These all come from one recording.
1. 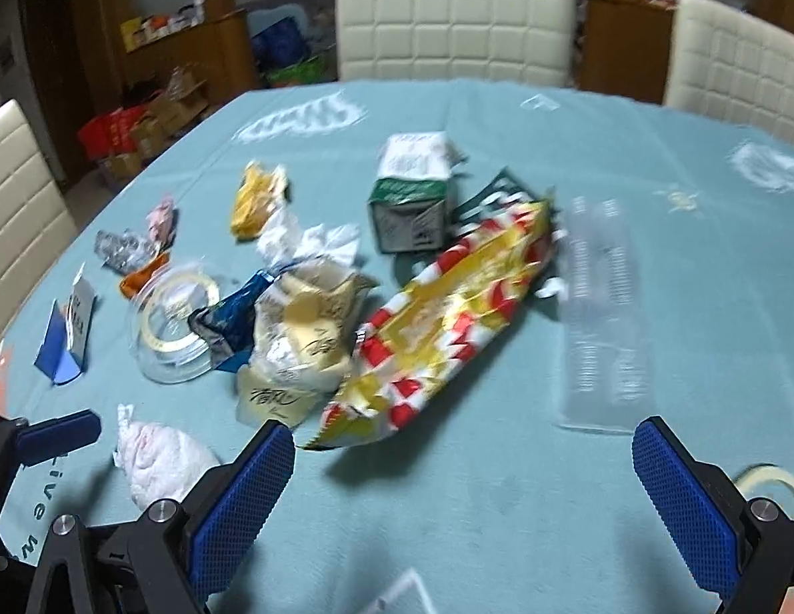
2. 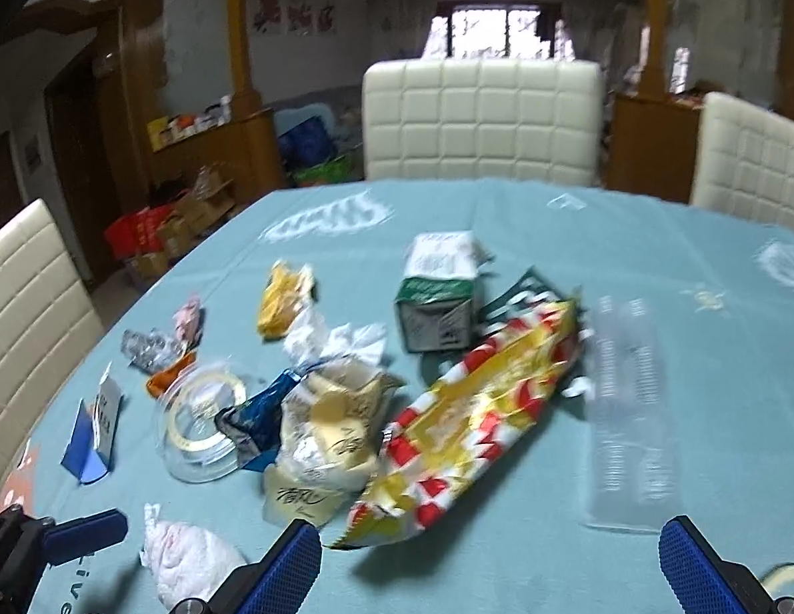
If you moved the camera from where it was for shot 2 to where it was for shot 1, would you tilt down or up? down
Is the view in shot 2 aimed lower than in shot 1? no
